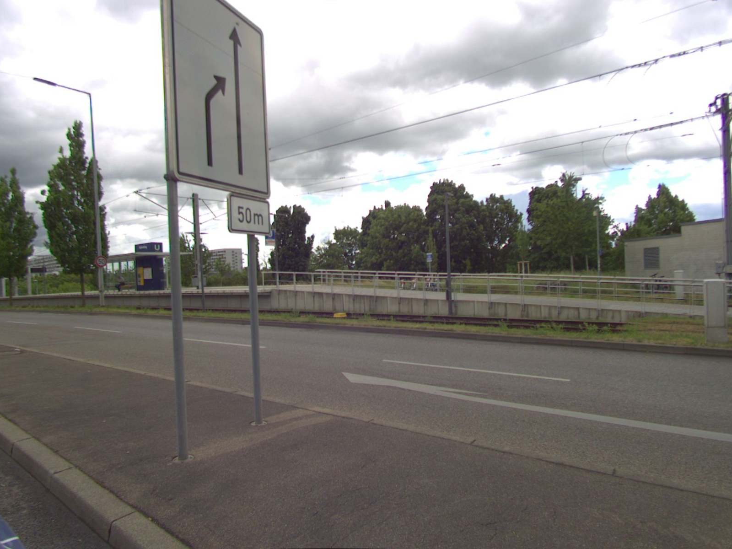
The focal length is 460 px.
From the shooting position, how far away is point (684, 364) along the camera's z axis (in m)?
7.59

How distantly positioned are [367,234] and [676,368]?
4433cm

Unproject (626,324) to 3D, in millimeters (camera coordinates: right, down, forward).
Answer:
(7488, 1407, 13762)

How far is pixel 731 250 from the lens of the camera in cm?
2007

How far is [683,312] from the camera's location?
1448cm

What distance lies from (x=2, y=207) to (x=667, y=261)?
43876 mm

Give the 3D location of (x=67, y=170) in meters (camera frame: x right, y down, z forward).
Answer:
(-16.73, -5.65, 24.45)

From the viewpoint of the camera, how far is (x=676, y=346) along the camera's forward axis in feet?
28.4

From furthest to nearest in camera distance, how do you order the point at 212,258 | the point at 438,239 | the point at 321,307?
the point at 212,258, the point at 438,239, the point at 321,307

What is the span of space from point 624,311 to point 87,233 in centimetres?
2574

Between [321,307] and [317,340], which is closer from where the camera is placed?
[317,340]

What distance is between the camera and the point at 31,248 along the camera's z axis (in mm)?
31359

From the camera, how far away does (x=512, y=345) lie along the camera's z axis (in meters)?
9.83

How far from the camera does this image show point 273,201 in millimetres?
4364

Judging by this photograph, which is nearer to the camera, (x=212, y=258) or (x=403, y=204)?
(x=403, y=204)

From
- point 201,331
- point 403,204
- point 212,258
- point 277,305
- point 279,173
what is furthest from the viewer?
point 212,258

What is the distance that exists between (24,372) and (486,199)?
44.7 metres

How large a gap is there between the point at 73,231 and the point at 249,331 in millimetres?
17302

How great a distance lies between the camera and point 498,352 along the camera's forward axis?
905cm

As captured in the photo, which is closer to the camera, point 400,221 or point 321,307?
point 321,307

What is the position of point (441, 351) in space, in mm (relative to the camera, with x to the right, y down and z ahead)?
(1475, 1483, 9184)

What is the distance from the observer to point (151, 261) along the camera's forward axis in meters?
33.2

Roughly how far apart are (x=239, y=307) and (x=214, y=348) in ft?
52.1
